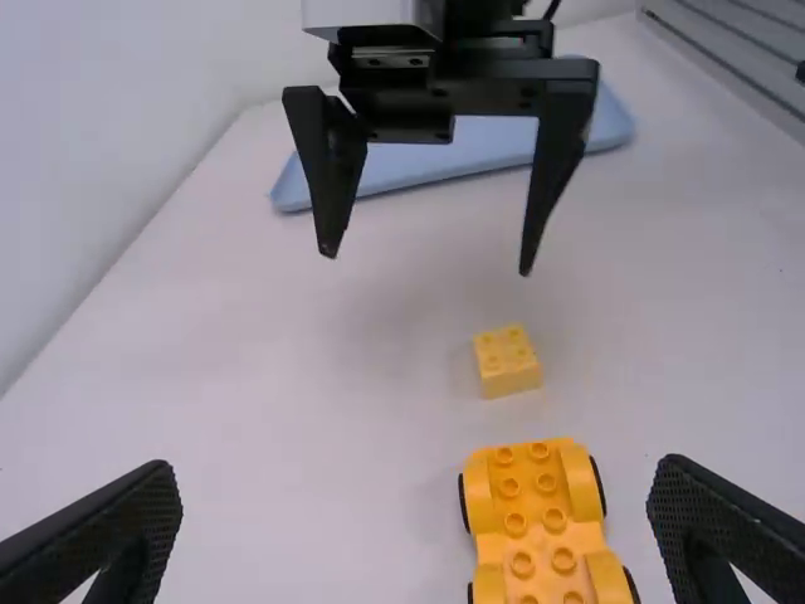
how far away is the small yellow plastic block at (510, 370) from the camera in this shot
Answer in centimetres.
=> 27.3 centimetres
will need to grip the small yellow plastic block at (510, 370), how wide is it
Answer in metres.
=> 0.032 metres
